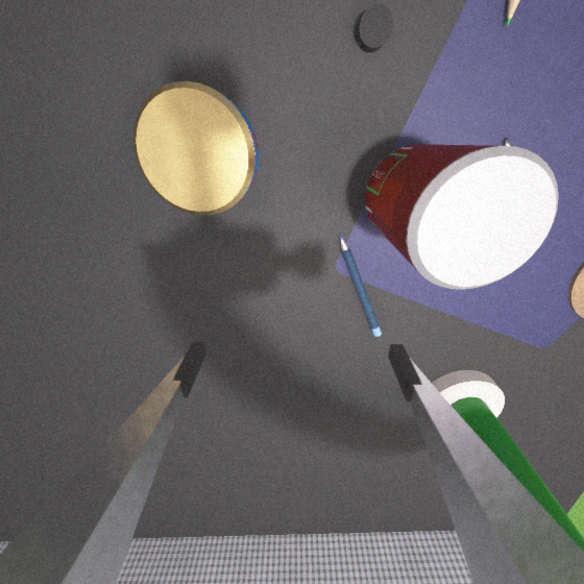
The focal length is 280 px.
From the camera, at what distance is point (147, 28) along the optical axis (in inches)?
7.54

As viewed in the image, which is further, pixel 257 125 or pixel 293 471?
pixel 293 471

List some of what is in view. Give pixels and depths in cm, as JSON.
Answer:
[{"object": "can", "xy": [463, 210], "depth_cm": 13.9}, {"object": "cap", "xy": [374, 27], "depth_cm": 18.1}, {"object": "pen", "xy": [360, 287], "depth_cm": 27.3}]

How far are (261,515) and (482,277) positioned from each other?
0.549 m

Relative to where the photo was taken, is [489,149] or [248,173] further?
[248,173]

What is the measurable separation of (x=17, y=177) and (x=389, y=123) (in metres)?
0.308

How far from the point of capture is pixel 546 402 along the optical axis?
0.357 m

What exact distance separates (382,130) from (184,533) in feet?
2.330

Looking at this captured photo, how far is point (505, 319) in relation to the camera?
0.299 metres

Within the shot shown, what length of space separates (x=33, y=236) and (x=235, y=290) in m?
0.189

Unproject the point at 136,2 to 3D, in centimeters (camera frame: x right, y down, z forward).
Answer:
(-10.3, -19.0, 18.5)

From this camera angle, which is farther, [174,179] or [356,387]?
[356,387]

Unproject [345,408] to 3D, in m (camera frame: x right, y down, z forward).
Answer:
(0.070, 0.151, 0.365)

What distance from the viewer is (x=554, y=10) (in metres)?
0.185

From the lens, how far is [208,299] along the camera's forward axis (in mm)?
291

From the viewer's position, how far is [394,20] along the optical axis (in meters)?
0.188

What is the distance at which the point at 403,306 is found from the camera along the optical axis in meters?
0.292

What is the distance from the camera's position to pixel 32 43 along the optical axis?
19.6cm
